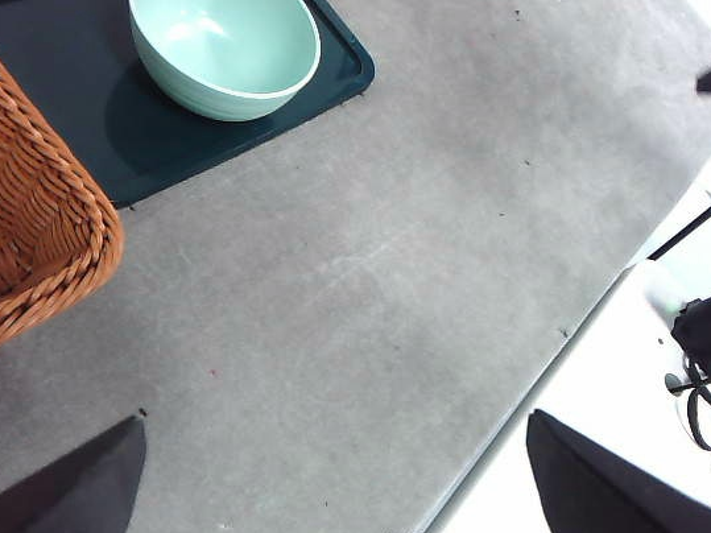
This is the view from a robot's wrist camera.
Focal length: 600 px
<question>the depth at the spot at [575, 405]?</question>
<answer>0.445 m</answer>
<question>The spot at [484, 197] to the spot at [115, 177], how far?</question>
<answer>0.287 m</answer>
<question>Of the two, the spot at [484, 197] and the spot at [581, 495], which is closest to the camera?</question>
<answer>The spot at [581, 495]</answer>
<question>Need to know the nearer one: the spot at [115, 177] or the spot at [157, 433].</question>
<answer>The spot at [157, 433]</answer>
